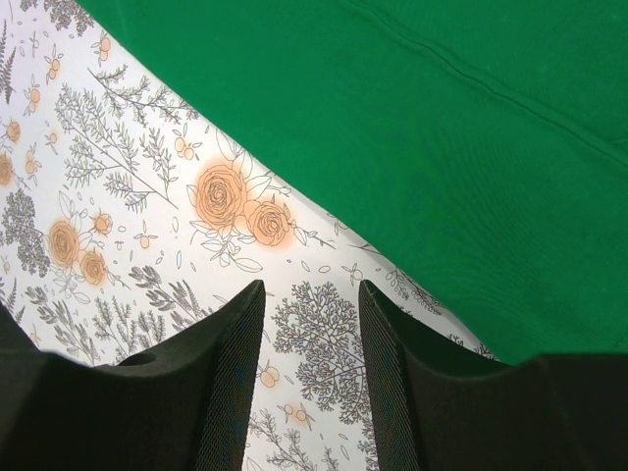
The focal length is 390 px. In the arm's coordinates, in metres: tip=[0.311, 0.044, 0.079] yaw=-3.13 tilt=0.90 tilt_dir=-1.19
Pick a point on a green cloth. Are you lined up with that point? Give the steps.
Green cloth: at (456, 128)
Where the gripper would land if lowered straight down: (364, 268)
Error right in the image ≈ 0.048 m
Error up in the image ≈ 0.068 m
Image right, in the arm's axes = (cos(yaw), sin(yaw)) = (cos(-3.13), sin(-3.13)) = (-1.000, -0.012)
Image up, in the arm's axes = (-sin(yaw), cos(yaw)) = (0.012, -1.000)
Move = error right × image right + error up × image up = 0.048 × (-1.000, -0.012) + 0.068 × (0.012, -1.000) = (-0.047, -0.069) m
New position = tip + move = (0.311, 0.044) + (-0.047, -0.069) = (0.264, -0.025) m
Distance to move = √((-0.047)² + (-0.069)²) = 0.083 m
Lined up (within 0.02 m)? 0.083 ≥ 0.02, so no
